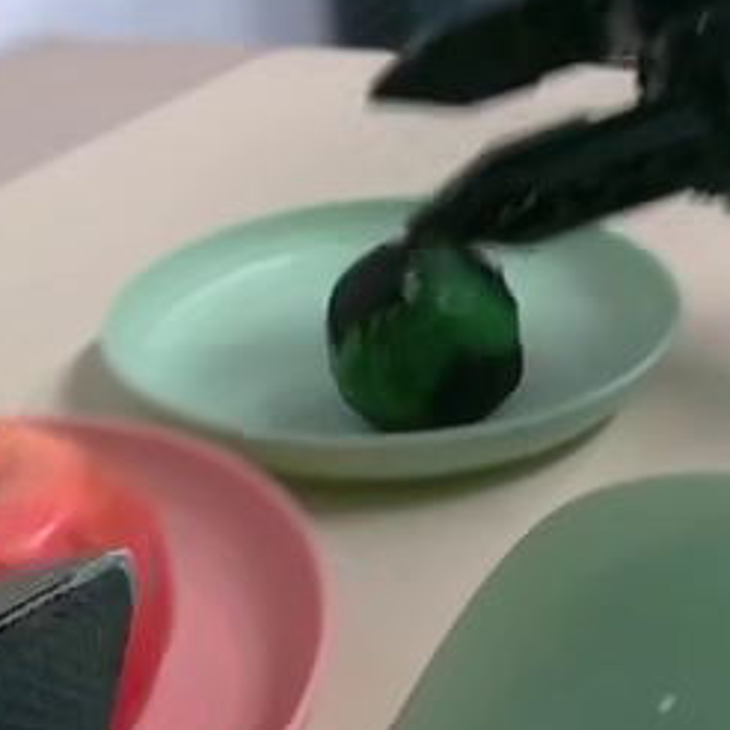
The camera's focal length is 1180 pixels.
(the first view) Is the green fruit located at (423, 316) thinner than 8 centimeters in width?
yes

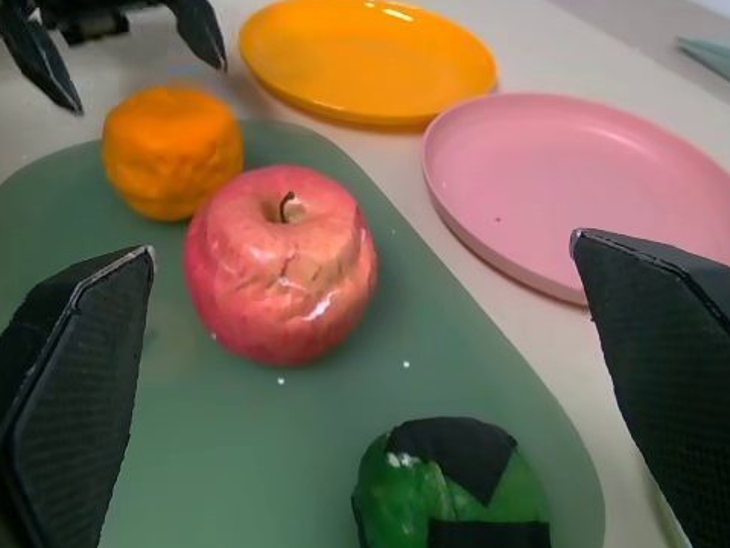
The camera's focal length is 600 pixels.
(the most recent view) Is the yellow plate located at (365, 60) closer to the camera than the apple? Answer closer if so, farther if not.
farther

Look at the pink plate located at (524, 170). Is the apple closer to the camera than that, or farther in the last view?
closer

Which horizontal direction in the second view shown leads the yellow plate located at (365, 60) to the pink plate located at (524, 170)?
right

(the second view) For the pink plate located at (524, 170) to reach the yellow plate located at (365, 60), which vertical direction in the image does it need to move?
up

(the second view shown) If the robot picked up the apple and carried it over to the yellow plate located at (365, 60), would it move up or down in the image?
up

